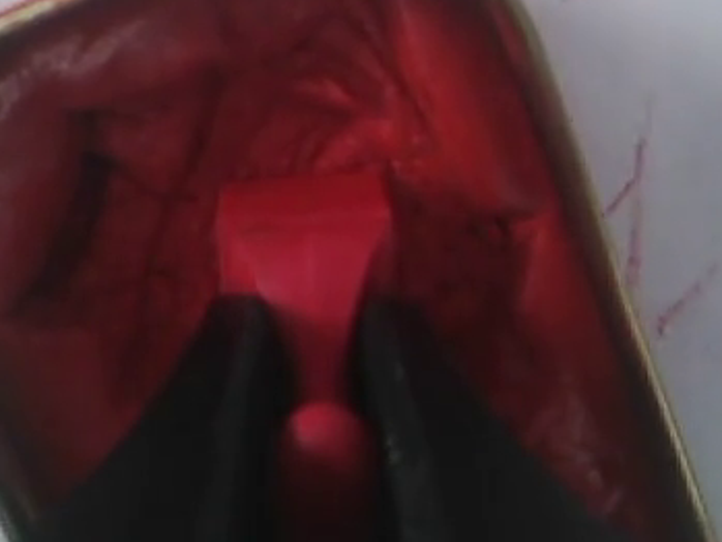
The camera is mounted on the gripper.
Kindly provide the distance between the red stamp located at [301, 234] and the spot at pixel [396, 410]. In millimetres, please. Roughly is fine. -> 26
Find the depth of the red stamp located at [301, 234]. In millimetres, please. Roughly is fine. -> 110
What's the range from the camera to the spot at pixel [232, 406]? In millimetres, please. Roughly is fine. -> 91
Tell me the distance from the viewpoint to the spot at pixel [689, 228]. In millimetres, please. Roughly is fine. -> 155
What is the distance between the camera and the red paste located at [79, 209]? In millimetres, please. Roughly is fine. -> 124
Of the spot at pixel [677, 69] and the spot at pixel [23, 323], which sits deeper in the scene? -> spot at pixel [677, 69]
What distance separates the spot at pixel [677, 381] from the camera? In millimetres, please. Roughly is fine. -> 163
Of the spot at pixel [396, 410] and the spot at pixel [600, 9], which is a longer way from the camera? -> spot at pixel [600, 9]
